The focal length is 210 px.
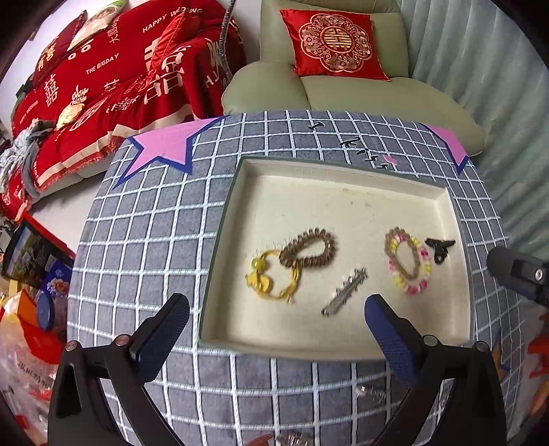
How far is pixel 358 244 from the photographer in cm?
22.3

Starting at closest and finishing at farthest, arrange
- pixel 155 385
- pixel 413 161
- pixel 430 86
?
1. pixel 155 385
2. pixel 413 161
3. pixel 430 86

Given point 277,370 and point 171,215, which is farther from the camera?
point 171,215

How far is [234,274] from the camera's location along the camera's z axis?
0.21 metres

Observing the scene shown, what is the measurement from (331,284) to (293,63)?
0.90 meters

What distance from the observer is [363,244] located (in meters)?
0.22

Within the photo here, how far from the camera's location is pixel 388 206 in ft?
0.81

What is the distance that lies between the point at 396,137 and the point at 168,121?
0.73 meters

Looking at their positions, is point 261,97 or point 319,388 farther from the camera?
point 261,97

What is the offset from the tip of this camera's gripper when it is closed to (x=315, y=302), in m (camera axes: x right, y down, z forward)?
(0.038, 0.031, 0.067)

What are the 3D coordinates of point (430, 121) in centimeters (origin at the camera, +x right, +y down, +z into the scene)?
(52.3, -38.8, 50.4)

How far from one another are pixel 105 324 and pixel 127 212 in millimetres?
161

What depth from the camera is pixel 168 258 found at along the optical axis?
0.22m

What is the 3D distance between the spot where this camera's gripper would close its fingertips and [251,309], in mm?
80

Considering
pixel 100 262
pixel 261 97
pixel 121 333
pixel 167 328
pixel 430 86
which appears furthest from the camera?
pixel 430 86

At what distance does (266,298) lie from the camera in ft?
0.66

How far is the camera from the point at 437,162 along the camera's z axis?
0.29 m

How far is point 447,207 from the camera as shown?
0.732ft

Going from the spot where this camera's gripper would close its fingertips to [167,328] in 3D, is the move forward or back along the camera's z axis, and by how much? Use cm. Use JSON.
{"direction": "back", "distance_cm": 5.0}

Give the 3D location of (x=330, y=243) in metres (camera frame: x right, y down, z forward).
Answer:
(0.056, 0.009, 0.216)

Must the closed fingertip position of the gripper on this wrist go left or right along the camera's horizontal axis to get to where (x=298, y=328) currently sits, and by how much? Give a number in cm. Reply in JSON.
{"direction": "right", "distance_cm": 2.0}

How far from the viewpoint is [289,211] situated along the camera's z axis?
243 millimetres

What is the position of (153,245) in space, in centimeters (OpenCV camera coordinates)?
(-15.3, 1.3, 23.1)

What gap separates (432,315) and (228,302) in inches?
9.00

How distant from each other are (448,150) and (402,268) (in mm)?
327

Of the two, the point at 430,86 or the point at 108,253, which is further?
the point at 430,86

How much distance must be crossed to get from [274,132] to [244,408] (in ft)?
1.21
